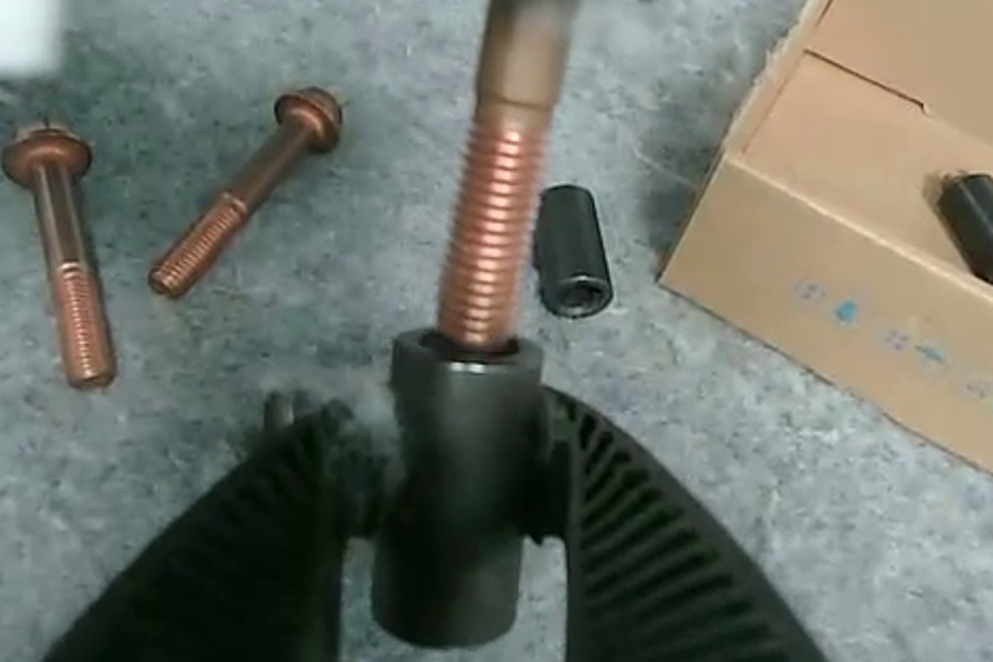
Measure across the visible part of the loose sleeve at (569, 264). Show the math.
True size ≈ 3.8 cm
Opposite edges: (554, 186), (580, 316)
Size in the image = √((580 − 554)² + (316 − 186)²) = 133 px
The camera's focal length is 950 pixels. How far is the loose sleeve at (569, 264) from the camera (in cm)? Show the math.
Distance = focal length × true size ÷ size in the image = 950 × 3.8 ÷ 133 = 27.1 cm
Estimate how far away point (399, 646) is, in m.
0.187
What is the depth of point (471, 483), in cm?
11.4
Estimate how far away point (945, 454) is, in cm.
25.3
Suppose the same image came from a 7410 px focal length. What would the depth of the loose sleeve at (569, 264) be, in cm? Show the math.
Distance = focal length × true size ÷ size in the image = 7410 × 3.8 ÷ 133 = 211.7 cm
